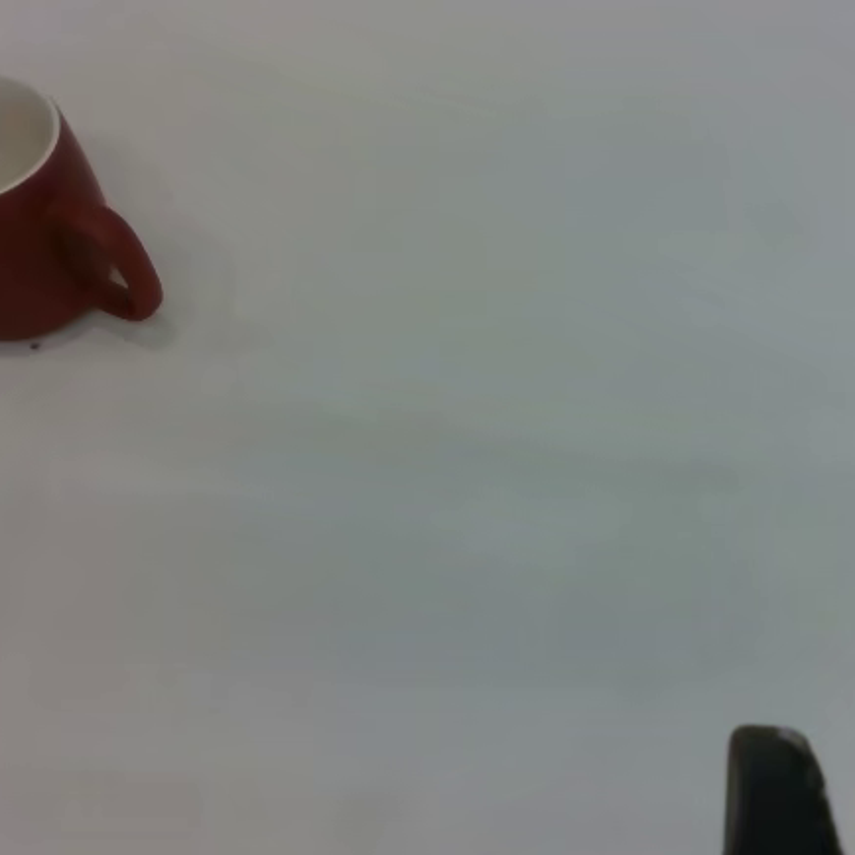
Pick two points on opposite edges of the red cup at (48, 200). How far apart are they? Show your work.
Physical size ≈ 10.1 cm
Opposite edges: (48, 99), (48, 331)
Size in the image = 331 − 99 = 232 px
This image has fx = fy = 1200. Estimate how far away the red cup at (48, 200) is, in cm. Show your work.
Depth = focal length × physical size ÷ size in the image = 1200 × 10.1 ÷ 232 = 52.2 cm
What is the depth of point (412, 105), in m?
0.649
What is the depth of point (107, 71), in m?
0.645
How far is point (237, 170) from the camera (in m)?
0.616
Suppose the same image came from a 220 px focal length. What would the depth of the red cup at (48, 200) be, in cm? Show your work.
Depth = focal length × physical size ÷ size in the image = 220 × 10.1 ÷ 232 = 9.6 cm
